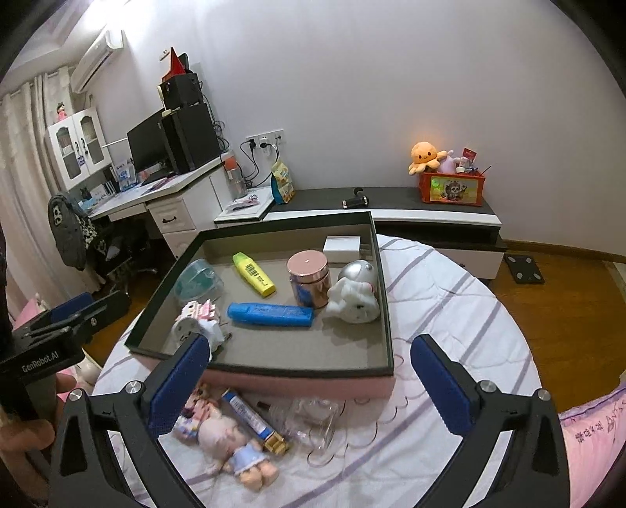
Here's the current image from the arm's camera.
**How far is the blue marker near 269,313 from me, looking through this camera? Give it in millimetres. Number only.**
260

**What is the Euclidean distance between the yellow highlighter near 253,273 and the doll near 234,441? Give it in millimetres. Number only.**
216

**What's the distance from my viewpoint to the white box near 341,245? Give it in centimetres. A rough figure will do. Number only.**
32

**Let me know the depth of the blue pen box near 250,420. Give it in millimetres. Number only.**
171

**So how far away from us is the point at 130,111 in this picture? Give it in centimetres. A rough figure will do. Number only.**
123

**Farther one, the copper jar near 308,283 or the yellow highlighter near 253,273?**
yellow highlighter

